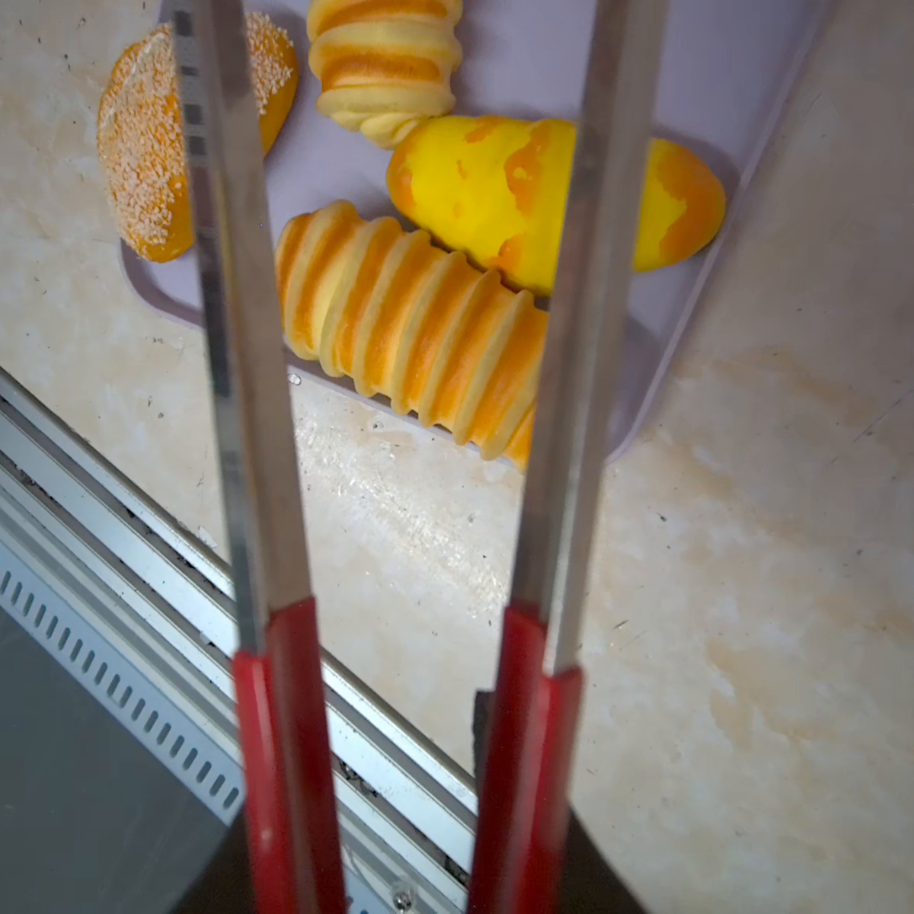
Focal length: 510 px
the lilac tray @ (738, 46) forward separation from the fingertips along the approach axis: 17.2 cm
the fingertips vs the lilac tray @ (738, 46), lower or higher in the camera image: lower
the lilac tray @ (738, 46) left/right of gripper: right
